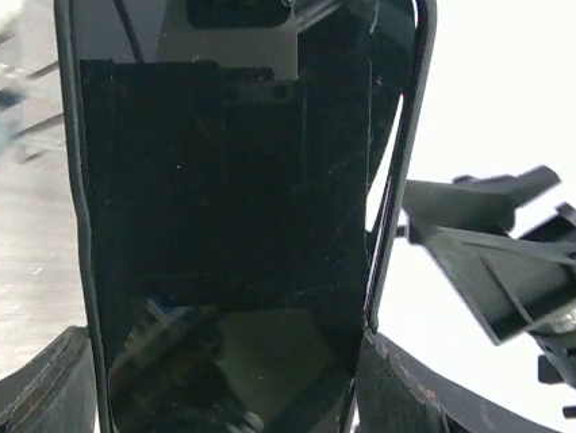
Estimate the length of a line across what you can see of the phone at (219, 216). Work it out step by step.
Real span ≈ 7.4 cm
Endpoints: (79, 218), (397, 214)
Apparent span = √((397 - 79)² + (218 - 214)²) = 318 px
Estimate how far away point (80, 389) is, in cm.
11.1
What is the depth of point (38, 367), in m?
0.108
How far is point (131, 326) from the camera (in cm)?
13.6
